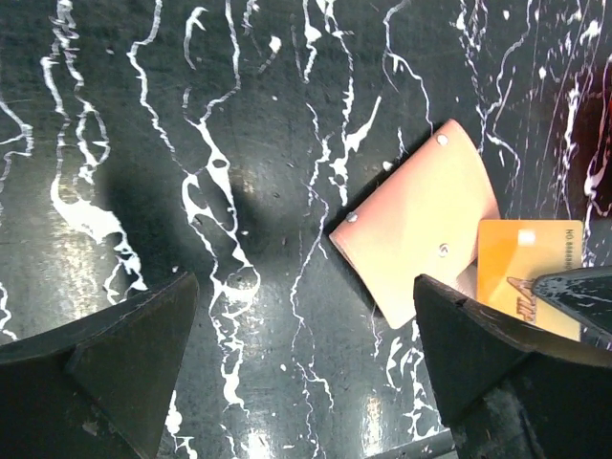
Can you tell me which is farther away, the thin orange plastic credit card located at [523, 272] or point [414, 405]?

The farther one is point [414, 405].

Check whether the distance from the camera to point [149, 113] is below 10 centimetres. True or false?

False.

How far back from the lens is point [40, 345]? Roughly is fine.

7 centimetres from the camera.

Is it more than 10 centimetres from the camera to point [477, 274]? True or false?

True.

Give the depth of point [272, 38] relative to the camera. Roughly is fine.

Roughly 18 centimetres from the viewpoint.

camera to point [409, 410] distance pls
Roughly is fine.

Depth: 26 centimetres.

